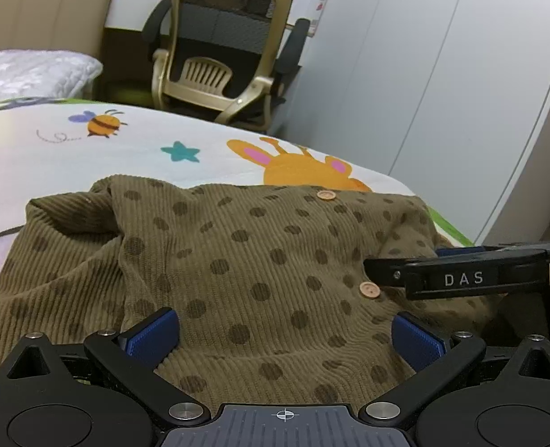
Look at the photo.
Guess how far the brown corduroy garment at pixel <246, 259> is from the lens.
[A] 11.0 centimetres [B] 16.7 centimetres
[B]
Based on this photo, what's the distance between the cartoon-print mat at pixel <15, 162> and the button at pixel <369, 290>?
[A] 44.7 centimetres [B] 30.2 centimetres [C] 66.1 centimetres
[B]
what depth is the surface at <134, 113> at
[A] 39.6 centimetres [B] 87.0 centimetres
[A]
